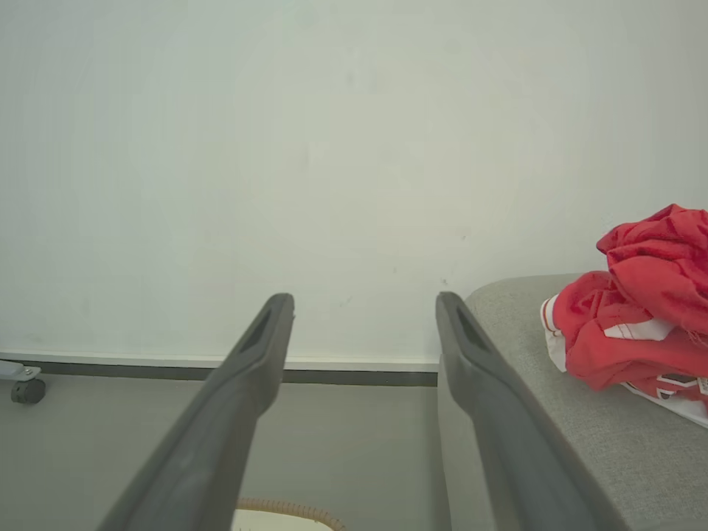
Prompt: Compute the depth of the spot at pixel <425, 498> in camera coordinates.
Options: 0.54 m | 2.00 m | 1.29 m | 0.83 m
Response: 0.54 m

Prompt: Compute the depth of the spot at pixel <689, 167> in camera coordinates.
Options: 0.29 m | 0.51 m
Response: 0.51 m

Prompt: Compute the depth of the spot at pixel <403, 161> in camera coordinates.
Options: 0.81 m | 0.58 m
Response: 0.58 m

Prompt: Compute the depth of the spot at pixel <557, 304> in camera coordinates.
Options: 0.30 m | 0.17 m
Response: 0.30 m

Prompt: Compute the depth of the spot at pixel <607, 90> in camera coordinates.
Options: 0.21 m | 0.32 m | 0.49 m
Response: 0.49 m

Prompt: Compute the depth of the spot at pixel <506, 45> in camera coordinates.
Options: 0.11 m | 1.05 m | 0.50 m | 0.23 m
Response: 0.50 m

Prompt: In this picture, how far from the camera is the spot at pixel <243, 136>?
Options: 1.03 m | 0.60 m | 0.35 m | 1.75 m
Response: 0.60 m

